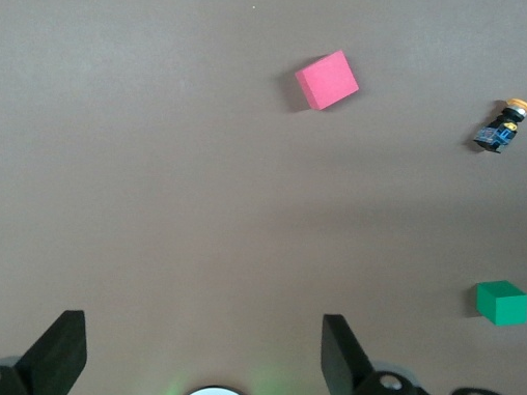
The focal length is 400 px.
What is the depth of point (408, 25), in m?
0.581
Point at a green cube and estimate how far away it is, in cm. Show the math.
Position in the image: (501, 300)
Edge pixels: (502, 281), (502, 325)
Span in the image = 325 − 281 = 44 px
Actual span ≈ 7.0 cm
Depth = focal length × actual span / span in the image = 400 × 7.0 / 44 = 63.6 cm
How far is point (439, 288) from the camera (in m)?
0.670
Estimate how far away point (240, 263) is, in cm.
66.4
